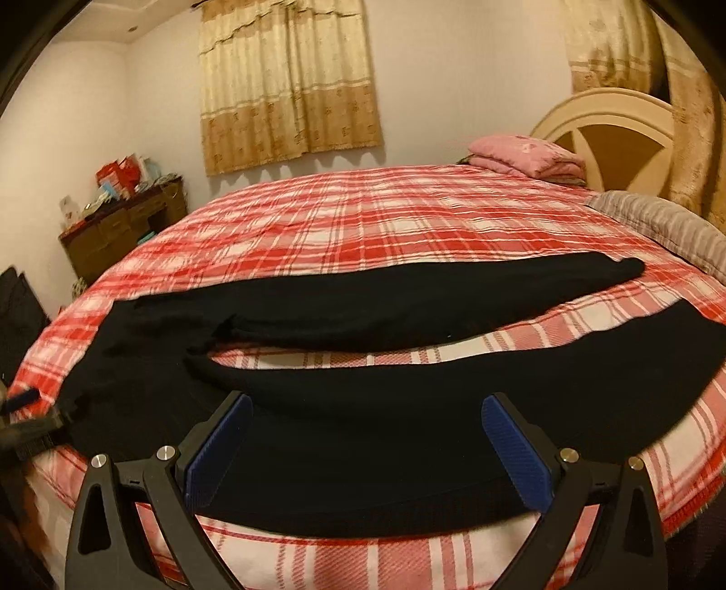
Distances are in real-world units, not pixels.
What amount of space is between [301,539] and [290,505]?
0.025 metres

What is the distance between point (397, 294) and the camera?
1.010ft

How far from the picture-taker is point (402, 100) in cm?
176.4

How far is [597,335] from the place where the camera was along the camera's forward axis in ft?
0.662

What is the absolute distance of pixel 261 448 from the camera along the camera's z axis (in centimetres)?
17.7

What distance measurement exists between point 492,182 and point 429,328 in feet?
2.902

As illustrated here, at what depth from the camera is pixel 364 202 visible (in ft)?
2.223

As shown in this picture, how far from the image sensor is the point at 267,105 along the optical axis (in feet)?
5.550

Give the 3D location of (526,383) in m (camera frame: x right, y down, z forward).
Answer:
(0.124, 0.055, 0.186)

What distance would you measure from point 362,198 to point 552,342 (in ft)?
2.112

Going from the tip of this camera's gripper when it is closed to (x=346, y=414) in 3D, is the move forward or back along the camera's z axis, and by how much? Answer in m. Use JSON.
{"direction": "forward", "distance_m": 0.064}

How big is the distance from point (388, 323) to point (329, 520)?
0.178 meters

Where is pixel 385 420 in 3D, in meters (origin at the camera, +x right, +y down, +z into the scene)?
(0.014, 0.076, 0.185)

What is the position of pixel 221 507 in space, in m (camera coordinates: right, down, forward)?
(-0.102, 0.137, 0.141)

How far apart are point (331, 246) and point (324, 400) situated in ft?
1.002

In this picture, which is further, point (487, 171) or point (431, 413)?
point (487, 171)

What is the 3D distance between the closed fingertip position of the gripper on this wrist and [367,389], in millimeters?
82

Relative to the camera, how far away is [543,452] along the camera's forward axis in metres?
0.064

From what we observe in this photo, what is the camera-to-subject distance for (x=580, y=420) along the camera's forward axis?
5.85 inches

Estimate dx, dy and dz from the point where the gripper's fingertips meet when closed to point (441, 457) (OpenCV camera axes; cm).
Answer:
(4.7, 5.8, 2.9)

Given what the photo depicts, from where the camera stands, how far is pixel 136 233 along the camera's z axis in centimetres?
154.4

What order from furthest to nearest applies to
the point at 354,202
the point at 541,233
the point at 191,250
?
the point at 354,202
the point at 191,250
the point at 541,233

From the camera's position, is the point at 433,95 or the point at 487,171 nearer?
the point at 487,171

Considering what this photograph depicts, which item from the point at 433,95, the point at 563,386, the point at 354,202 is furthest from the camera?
the point at 433,95

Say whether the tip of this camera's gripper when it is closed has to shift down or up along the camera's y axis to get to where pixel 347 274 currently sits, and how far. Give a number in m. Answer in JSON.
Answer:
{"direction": "up", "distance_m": 0.086}

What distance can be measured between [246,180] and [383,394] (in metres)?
2.508
